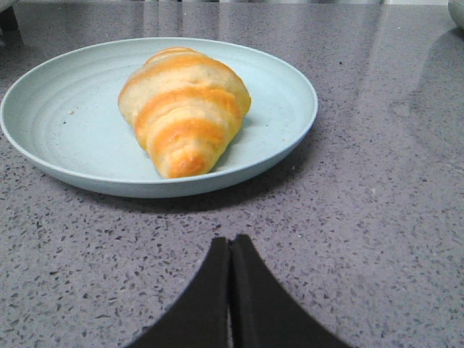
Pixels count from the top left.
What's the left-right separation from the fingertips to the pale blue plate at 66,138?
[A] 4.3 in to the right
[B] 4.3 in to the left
B
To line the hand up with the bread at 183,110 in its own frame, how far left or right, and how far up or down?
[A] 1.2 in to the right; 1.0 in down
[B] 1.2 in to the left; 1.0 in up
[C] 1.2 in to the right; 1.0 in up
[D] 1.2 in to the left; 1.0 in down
B
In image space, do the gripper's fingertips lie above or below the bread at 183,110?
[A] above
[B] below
B
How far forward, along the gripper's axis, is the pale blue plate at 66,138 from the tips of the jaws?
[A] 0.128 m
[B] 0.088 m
A
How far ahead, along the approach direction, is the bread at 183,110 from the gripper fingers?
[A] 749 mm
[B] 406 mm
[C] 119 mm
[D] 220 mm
C
